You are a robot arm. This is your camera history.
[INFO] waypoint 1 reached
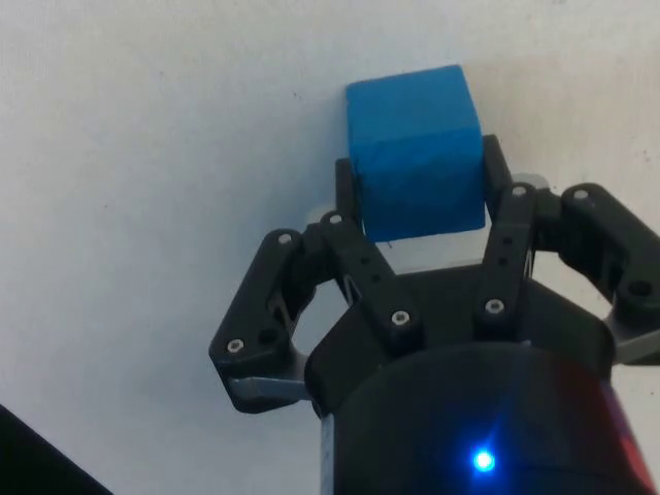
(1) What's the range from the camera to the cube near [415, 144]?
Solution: About 22.8 centimeters.
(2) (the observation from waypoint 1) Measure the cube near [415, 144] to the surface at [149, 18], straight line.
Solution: Around 12.1 centimeters.
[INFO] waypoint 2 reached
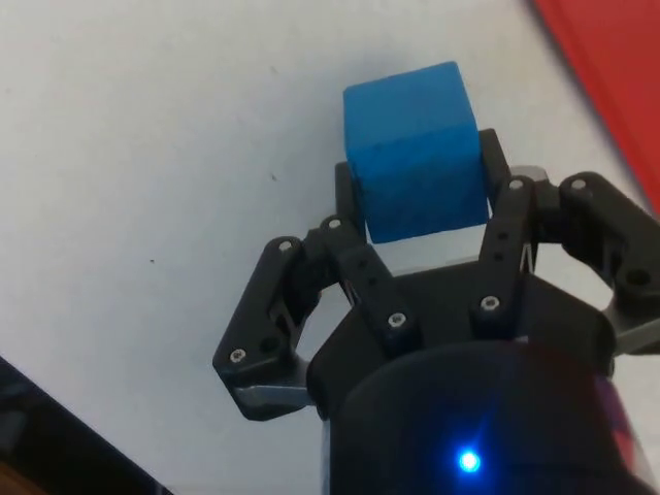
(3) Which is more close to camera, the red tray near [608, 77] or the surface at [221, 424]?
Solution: The closer one is the red tray near [608, 77].
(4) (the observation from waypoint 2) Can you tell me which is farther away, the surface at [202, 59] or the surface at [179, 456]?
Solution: The surface at [179, 456], I'd say.
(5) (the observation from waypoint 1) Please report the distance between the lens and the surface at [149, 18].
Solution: Its depth is about 25.6 centimeters.
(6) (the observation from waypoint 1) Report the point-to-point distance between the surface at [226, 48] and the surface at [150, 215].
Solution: Somewhere around 10.0 centimeters.
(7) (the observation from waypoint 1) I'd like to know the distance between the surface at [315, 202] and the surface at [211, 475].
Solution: Just about 27.5 centimeters.
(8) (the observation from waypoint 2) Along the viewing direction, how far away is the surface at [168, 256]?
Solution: That's 43.7 centimeters.
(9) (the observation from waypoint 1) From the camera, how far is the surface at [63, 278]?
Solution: 35.2 centimeters, roughly.
